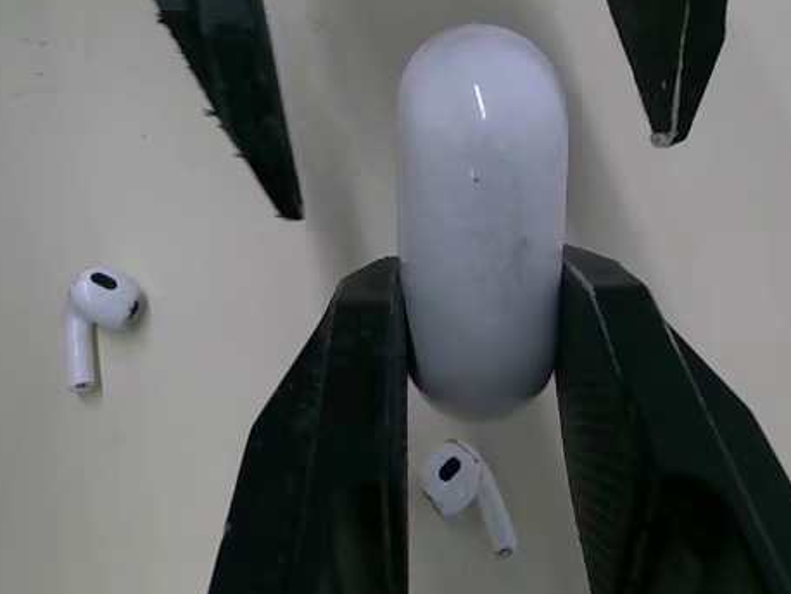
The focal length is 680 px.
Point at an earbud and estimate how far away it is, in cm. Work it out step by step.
Location: (456, 475)
Edge pixels: (436, 450), (506, 554)
Apparent span = √((506 − 436)² + (554 − 450)²) = 125 px
Actual span ≈ 3.0 cm
Distance from the camera = focal length × actual span / apparent span = 680 × 3.0 / 125 = 16.3 cm
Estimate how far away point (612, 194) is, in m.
0.21
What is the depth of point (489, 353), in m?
0.08
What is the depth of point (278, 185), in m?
0.09
